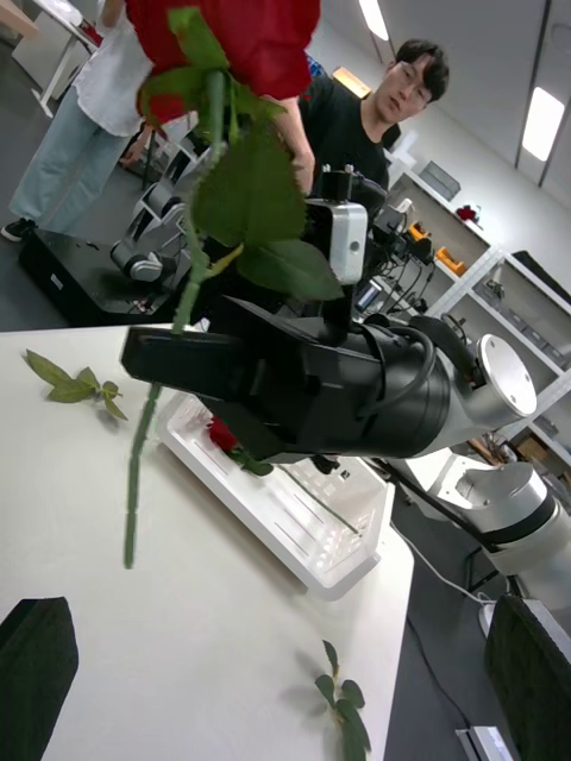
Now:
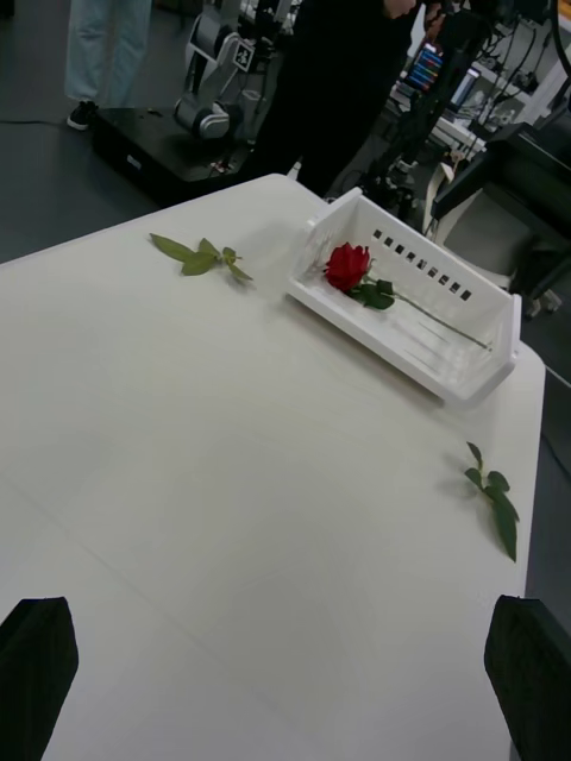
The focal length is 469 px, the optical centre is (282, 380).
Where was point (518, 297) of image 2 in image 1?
[391, 486]
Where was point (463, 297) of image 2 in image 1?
[342, 477]
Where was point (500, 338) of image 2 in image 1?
[371, 525]
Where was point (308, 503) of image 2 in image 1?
[114, 711]
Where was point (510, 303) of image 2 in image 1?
[384, 491]
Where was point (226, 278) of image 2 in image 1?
[99, 413]
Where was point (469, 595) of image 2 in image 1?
out of view
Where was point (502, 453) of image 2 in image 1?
[361, 657]
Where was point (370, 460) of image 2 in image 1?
[209, 654]
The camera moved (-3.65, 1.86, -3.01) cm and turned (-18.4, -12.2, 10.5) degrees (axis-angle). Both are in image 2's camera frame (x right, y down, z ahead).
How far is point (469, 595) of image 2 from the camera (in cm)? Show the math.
Same point in image 1: out of view, so can't triangulate
Depth ≈ 51.1 cm
